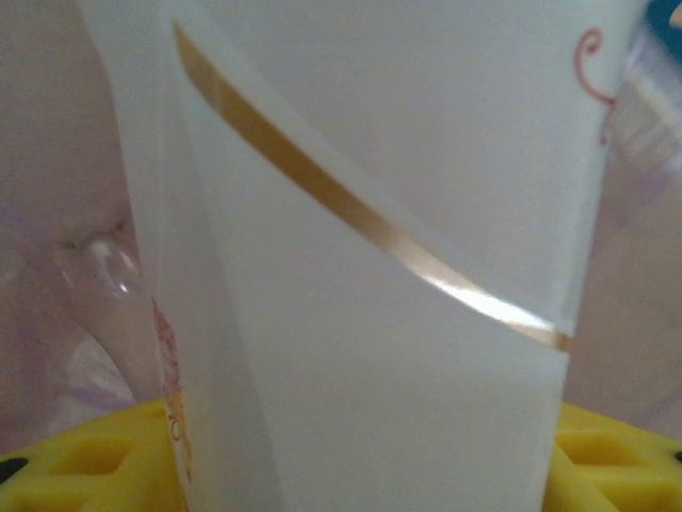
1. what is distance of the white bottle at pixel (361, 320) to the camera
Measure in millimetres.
55 mm
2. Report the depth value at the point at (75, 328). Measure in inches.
7.9 in
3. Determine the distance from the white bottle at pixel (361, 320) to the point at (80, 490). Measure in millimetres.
44 mm
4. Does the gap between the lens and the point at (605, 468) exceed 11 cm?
No
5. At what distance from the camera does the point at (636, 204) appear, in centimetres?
11.2 cm
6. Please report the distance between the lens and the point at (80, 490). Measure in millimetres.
55 mm
